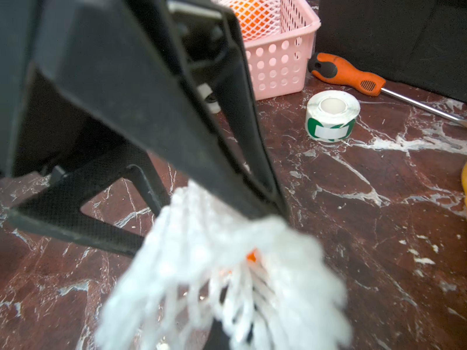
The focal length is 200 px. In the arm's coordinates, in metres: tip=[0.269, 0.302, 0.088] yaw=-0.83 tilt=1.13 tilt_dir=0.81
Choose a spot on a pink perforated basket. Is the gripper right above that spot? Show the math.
Pink perforated basket: at (278, 52)
Where the gripper would land: (252, 304)
Offset right in the picture ~ 0.045 m
Offset up in the picture ~ 0.226 m
Picture right, in the arm's axes = (cos(yaw), sin(yaw)) = (cos(-0.83), sin(-0.83)) = (0.675, -0.738)
Picture up, in the arm's axes = (-sin(yaw), cos(yaw)) = (0.738, 0.675)
Move = offset right * picture right + offset up * picture up = 0.045 * (0.675, -0.738) + 0.226 * (0.738, 0.675) = (0.197, 0.119) m
Goal = tip + move = (0.269, 0.302) + (0.197, 0.119) = (0.466, 0.421) m
Length of the move = sqrt(0.197**2 + 0.119**2) = 0.230 m
Lined up (within 0.02 m)? 0.230 >= 0.02, so no
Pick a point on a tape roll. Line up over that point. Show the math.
Tape roll: at (333, 107)
Where the gripper would land: (252, 304)
Offset right in the picture ~ 0.101 m
Offset up in the picture ~ 0.174 m
Picture right, in the arm's axes = (cos(yaw), sin(yaw)) = (cos(-0.83), sin(-0.83)) = (0.675, -0.738)
Picture up, in the arm's axes = (-sin(yaw), cos(yaw)) = (0.738, 0.675)
Move = offset right * picture right + offset up * picture up = 0.101 * (0.675, -0.738) + 0.174 * (0.738, 0.675) = (0.197, 0.043) m
Goal = tip + move = (0.269, 0.302) + (0.197, 0.043) = (0.466, 0.345) m
Length of the move = sqrt(0.197**2 + 0.043**2) = 0.202 m
Lined up before the move (within 0.02 m)? 0.202 >= 0.02, so no
